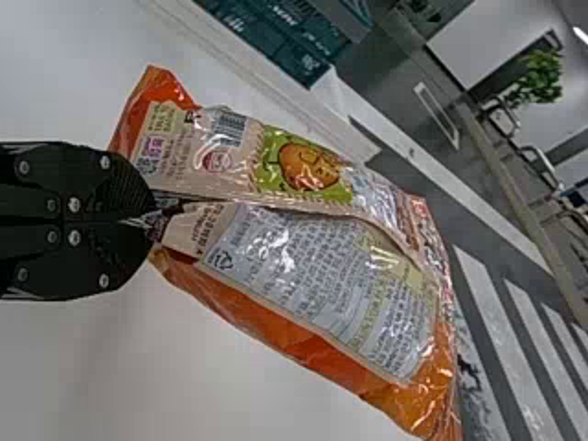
Question: Is the spot at pixel column 576, row 355 further away from the camera than the spot at pixel column 531, row 364? Return JSON.
Answer: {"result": true}

Question: Depth-wise, which is further back, the spot at pixel column 552, row 309 or the spot at pixel column 517, row 37? Return JSON.
Answer: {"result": "spot at pixel column 517, row 37"}

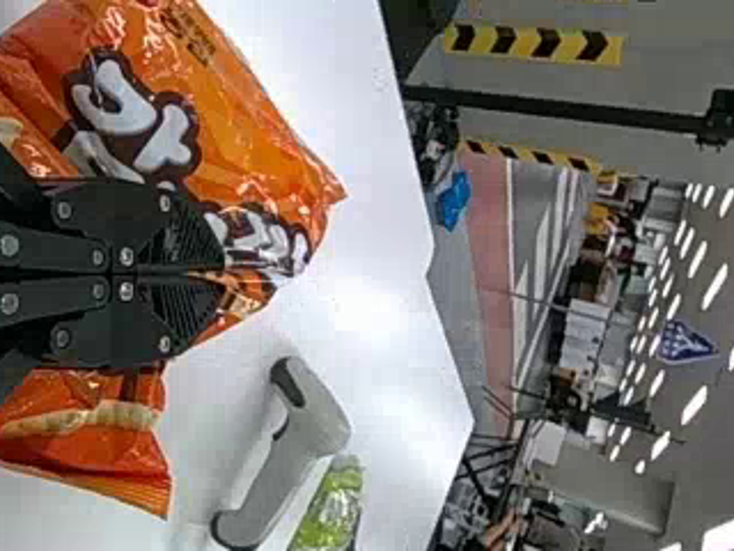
Question: Is the spot at pixel column 347, row 285 further away from the camera than the orange snack bag at column 269, row 148? Return JSON.
Answer: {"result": true}

Question: Depth-wise, which is further back, the spot at pixel column 689, row 33 or the spot at pixel column 239, row 292? Return JSON.
Answer: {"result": "spot at pixel column 689, row 33"}

